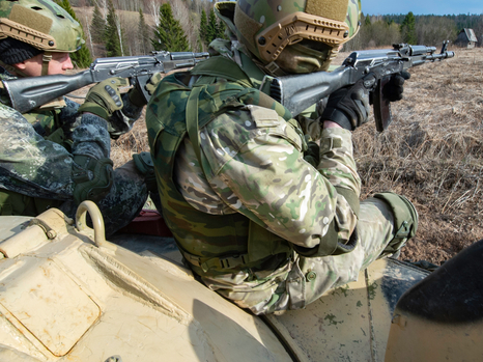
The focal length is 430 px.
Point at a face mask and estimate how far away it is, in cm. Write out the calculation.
Position in the image: (305, 58)
Endpoints: (275, 60), (335, 55)
Size in pixels = √((335 − 275)² + (60 − 55)²) = 60 px
True size ≈ 14.0 cm
Distance from the camera = focal length × true size ÷ size in pixels = 430 × 14.0 ÷ 60 = 100.3 cm
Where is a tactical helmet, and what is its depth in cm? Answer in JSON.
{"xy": [295, 6], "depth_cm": 90.5}
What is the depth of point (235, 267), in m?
0.802
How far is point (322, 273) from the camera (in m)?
0.870
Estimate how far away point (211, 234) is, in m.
0.792
